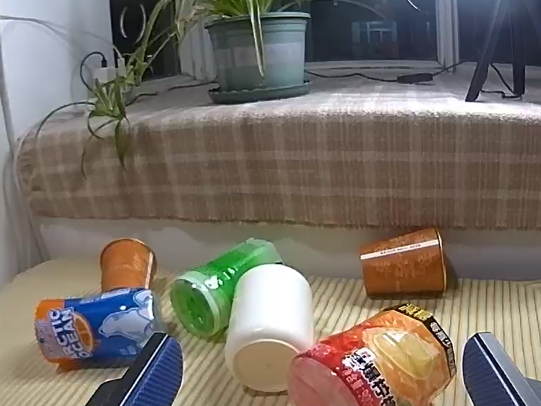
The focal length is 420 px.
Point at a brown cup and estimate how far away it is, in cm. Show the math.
Position in the image: (405, 264)
Endpoints: (363, 271), (444, 259)
Size in the image = sqrt((444 - 363)^2 + (271 - 259)^2) = 82 px
Actual size: about 8.2 cm
Distance = focal length * actual size / size in the image = 420 * 8.2 / 82 = 42.0 cm
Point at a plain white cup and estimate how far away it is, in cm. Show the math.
Position in the image: (271, 308)
Endpoints: (230, 321), (314, 336)
Size in the image = sqrt((314 - 230)^2 + (336 - 321)^2) = 85 px
Actual size: about 6.5 cm
Distance = focal length * actual size / size in the image = 420 * 6.5 / 85 = 32.1 cm
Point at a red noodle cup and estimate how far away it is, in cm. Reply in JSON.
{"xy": [363, 382], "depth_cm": 22.7}
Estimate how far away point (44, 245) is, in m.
0.582
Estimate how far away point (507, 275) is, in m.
0.451
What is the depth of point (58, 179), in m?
0.523
